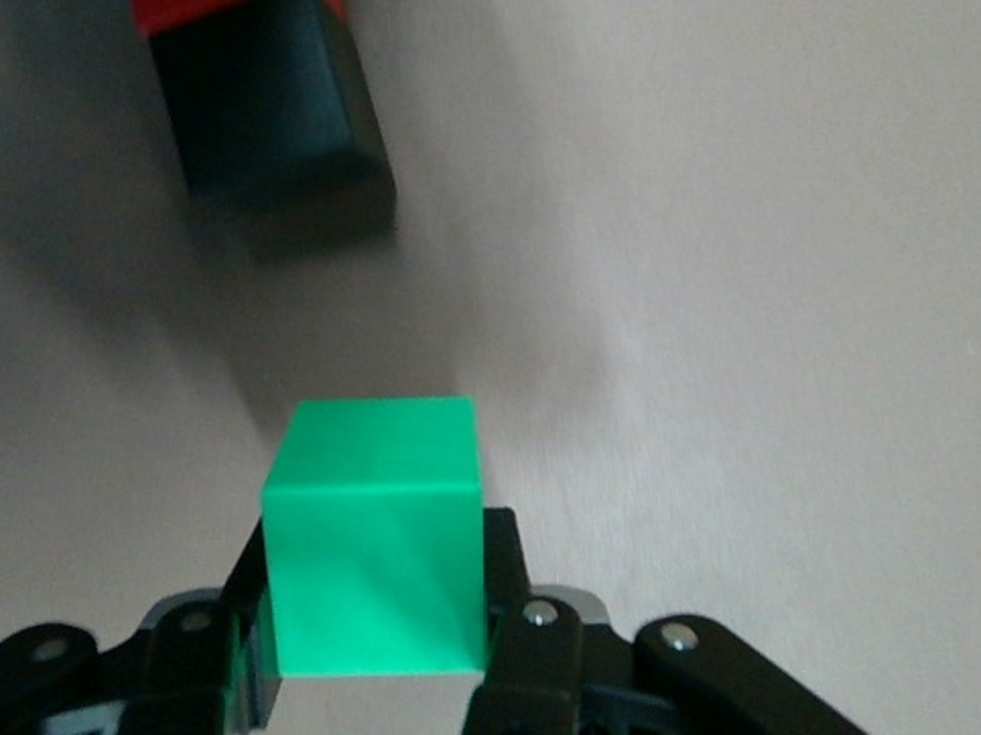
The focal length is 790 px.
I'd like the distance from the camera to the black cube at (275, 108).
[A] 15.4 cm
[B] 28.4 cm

[A] 15.4 cm

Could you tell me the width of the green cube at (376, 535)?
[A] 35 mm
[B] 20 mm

[A] 35 mm

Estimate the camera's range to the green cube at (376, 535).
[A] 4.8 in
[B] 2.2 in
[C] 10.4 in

[A] 4.8 in

